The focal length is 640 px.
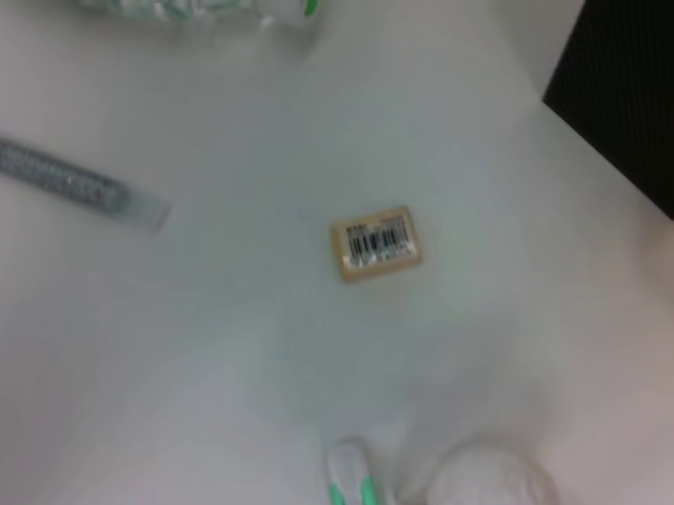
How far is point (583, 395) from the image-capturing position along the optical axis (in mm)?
236

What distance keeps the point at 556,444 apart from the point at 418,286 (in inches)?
2.97

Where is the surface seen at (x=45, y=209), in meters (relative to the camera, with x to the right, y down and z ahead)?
(-0.126, -0.019, 0.272)

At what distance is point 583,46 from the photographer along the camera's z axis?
213 mm

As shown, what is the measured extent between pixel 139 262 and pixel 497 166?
151 mm

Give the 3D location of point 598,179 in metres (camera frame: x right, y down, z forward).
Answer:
(0.100, -0.029, 0.253)

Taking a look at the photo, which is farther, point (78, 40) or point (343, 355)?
point (78, 40)

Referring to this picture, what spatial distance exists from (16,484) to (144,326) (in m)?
0.076

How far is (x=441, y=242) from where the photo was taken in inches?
9.96

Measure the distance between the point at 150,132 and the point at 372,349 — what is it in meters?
0.133

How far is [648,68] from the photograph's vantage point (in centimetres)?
19.7

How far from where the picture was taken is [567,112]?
0.252 m

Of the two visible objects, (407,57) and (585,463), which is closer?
(585,463)

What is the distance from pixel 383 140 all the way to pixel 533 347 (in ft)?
0.334

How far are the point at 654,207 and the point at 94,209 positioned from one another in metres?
0.225

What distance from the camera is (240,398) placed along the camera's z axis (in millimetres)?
247

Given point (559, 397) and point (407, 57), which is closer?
point (559, 397)

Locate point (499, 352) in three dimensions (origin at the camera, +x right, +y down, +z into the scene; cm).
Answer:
(5.9, 3.7, 24.2)

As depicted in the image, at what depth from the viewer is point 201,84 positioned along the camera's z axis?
0.278 m

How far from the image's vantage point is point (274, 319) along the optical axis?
0.252 m

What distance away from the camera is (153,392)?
25.0cm
